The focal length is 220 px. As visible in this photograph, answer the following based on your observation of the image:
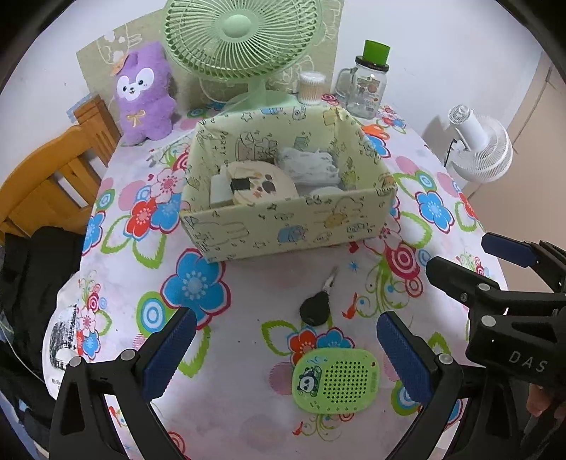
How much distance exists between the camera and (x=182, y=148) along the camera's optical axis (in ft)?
1.110

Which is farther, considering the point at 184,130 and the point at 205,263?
the point at 184,130

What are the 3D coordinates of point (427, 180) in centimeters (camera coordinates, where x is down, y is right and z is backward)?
(-12.3, 26.2, -32.4)

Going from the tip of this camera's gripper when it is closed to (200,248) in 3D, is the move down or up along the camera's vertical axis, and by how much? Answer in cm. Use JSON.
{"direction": "up", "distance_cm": 3.4}

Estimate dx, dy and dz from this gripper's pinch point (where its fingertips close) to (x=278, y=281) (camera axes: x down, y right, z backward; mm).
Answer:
(3, -7, -106)

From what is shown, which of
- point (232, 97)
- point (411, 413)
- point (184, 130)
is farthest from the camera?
point (232, 97)

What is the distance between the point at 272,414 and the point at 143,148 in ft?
1.651

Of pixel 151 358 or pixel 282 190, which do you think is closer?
pixel 151 358

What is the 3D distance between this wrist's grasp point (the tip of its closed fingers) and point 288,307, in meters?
0.099

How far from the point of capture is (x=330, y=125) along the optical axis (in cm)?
25.8

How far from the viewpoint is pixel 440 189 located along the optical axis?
12.49 inches

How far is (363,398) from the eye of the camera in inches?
6.80

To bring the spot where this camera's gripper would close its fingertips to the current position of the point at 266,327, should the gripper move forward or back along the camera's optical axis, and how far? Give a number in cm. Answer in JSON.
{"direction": "forward", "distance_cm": 8.4}

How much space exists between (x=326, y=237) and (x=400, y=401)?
8.30 inches

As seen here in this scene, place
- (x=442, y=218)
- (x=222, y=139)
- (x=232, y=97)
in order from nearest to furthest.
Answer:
(x=222, y=139), (x=442, y=218), (x=232, y=97)

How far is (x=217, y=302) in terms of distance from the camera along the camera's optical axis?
22.4 cm

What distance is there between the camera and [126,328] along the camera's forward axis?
200mm

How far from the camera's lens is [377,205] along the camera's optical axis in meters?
0.185

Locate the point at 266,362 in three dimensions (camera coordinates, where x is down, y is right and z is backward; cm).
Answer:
(11.7, -1.9, -19.7)

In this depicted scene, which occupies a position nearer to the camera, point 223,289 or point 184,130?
point 223,289

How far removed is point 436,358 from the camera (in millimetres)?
59

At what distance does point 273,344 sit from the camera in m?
0.206

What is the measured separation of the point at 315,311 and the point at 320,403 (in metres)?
0.100

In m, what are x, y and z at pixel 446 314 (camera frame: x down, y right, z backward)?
(0.089, 0.214, -0.219)

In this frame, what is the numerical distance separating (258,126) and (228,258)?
0.547 feet

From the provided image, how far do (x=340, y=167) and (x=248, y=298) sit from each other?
20.6cm

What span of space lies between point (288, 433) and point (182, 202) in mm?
245
